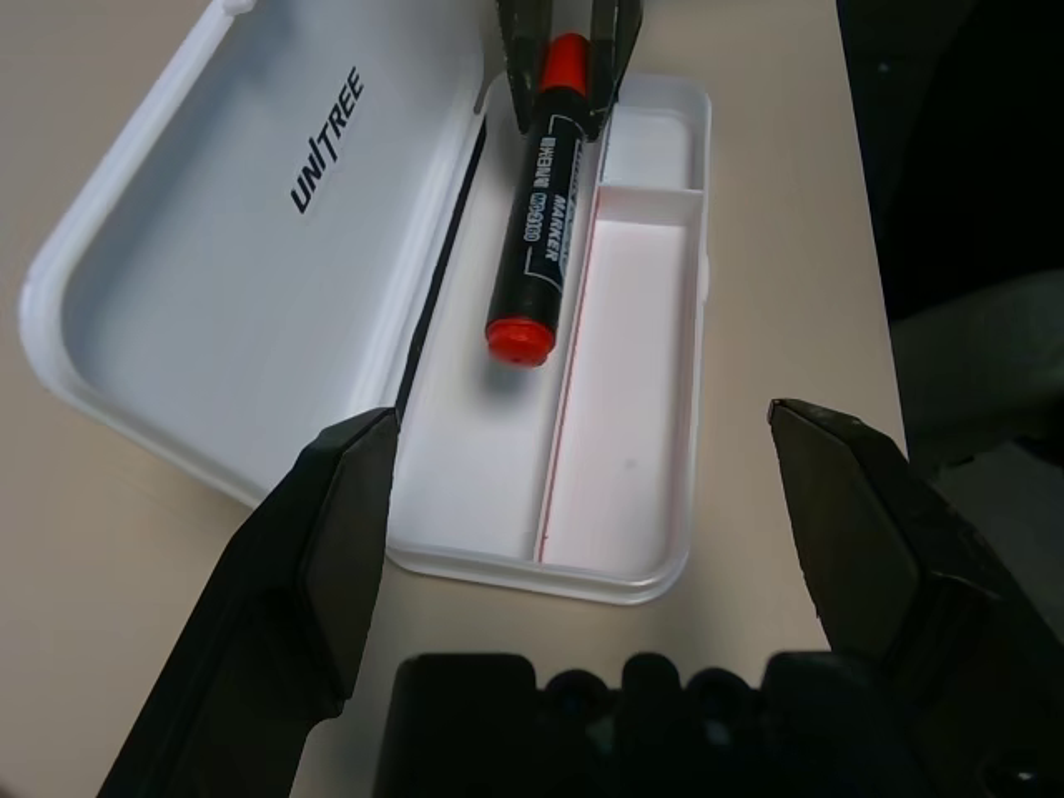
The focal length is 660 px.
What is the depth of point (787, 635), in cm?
15.8
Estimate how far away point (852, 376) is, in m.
0.20
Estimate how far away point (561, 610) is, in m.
0.16
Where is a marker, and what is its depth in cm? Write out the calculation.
Pixel: (526, 298)
Edges: (515, 194), (574, 204)
Size in the image = √((574 − 515)² + (204 − 194)²) = 60 px
Actual size ≈ 1.7 cm
Distance = focal length × actual size ÷ size in the image = 660 × 1.7 ÷ 60 = 18.7 cm
